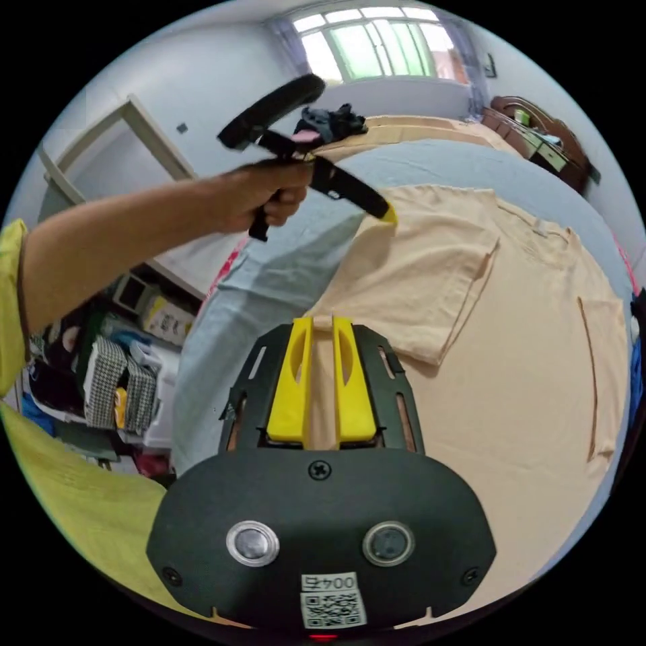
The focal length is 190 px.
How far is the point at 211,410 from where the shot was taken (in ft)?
0.62

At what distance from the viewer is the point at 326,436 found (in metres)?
0.15

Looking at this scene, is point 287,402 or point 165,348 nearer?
point 287,402

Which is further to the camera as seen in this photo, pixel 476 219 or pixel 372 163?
pixel 372 163

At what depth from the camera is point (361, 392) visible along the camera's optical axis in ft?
0.24

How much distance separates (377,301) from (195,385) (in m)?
0.25

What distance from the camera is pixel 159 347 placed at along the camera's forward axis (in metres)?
0.88

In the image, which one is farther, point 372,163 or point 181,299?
point 181,299

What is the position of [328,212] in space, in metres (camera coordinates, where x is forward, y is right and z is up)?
(0.271, 0.006, 0.184)

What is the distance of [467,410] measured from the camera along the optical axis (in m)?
0.13

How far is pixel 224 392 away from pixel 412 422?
20.6 centimetres

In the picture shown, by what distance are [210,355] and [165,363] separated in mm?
877

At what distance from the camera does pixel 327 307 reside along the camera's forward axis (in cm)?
20.2

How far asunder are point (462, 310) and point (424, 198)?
7.96 inches

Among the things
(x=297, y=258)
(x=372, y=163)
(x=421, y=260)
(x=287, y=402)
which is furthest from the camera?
(x=372, y=163)

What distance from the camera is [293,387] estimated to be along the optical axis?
75 millimetres

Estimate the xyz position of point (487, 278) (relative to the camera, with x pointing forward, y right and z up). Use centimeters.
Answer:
(16.3, 18.7, 5.5)

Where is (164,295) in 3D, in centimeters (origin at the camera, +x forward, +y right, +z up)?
(95.1, -105.0, 20.5)

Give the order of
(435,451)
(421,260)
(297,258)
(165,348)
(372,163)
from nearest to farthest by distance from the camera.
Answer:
(435,451), (421,260), (297,258), (372,163), (165,348)

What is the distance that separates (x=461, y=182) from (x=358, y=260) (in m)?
0.29

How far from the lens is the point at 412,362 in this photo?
159 millimetres

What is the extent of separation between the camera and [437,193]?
0.23m

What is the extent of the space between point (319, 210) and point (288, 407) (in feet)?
1.01
